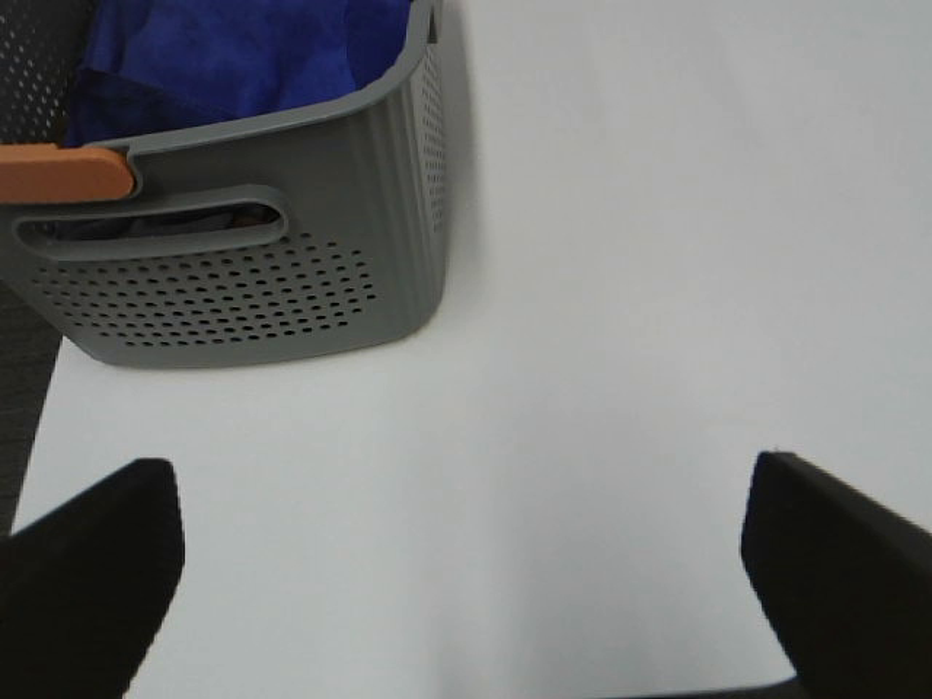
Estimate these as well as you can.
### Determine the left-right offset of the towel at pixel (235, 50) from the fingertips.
14.1 cm to the left.

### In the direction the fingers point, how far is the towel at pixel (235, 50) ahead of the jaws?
Approximately 39.7 cm.

